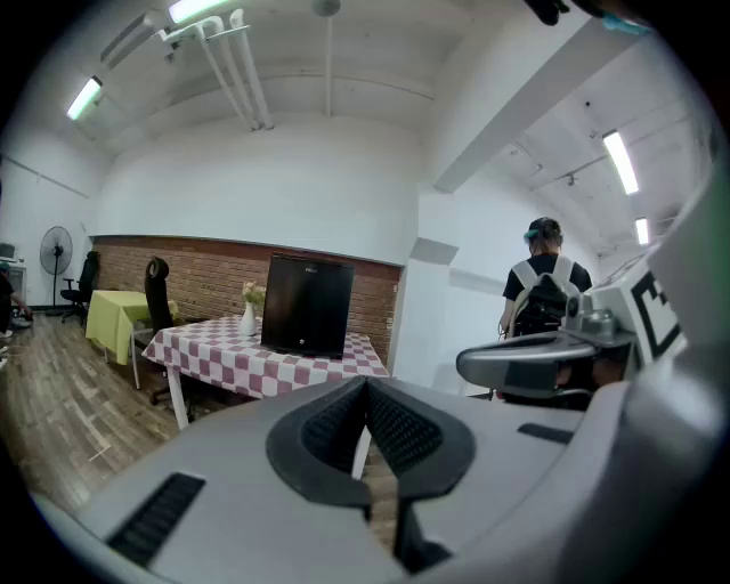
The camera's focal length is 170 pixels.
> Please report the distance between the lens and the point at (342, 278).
0.8m.
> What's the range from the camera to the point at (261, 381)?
0.7m.
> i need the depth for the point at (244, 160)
1.3m.
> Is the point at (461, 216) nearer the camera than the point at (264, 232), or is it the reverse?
The point at (264, 232).
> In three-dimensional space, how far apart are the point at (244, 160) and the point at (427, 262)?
2.2m.
